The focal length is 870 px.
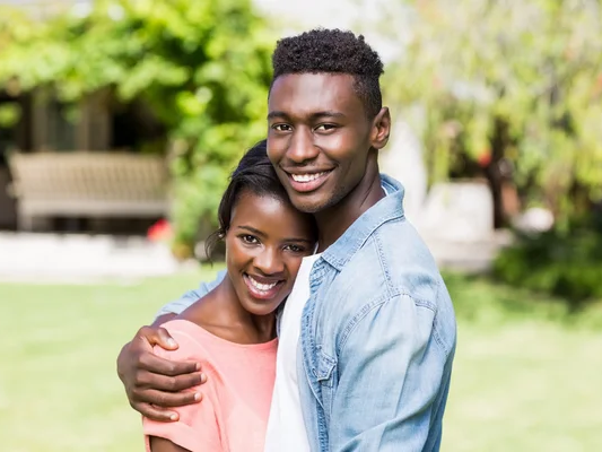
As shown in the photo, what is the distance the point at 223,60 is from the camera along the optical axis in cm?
1139

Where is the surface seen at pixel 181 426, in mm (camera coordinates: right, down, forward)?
(-234, 392, 1699)

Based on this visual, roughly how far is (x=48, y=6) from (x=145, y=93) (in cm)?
248

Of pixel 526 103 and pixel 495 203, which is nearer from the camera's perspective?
pixel 526 103

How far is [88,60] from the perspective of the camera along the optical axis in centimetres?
1202

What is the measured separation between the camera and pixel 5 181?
1705cm

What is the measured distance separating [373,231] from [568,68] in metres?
6.49

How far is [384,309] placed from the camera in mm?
1476

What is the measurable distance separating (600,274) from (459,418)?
5481mm

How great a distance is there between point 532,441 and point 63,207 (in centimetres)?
986

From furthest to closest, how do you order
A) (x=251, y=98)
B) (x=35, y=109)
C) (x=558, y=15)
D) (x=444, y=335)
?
(x=35, y=109) → (x=251, y=98) → (x=558, y=15) → (x=444, y=335)

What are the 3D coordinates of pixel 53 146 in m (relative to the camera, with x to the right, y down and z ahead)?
(-4.68, -1.51, 16.39)

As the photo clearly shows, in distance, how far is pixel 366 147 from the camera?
1.65 meters

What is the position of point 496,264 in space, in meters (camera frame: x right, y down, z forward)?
(2.67, 0.53, 11.89)

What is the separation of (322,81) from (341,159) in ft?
0.48

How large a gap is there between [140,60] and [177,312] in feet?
33.5

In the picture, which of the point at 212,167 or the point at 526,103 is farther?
the point at 212,167

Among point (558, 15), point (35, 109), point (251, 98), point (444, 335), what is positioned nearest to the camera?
point (444, 335)

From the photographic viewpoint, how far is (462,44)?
24.9 ft

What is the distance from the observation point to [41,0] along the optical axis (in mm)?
13313

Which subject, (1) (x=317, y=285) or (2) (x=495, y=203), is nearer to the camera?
(1) (x=317, y=285)

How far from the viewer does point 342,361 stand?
60.1 inches

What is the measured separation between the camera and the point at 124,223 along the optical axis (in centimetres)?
1593
